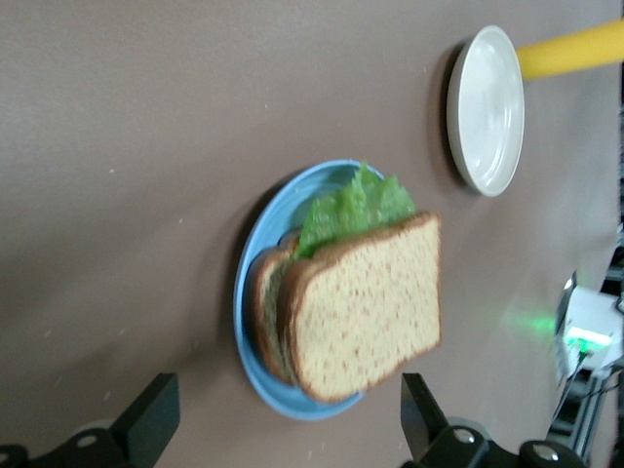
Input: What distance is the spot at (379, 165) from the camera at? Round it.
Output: 36 cm
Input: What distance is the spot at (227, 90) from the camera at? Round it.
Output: 24 cm
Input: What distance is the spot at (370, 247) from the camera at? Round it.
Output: 26 cm
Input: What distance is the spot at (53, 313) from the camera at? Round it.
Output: 18 cm
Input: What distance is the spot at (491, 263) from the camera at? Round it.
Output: 56 cm
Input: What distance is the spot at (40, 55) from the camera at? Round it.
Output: 17 cm
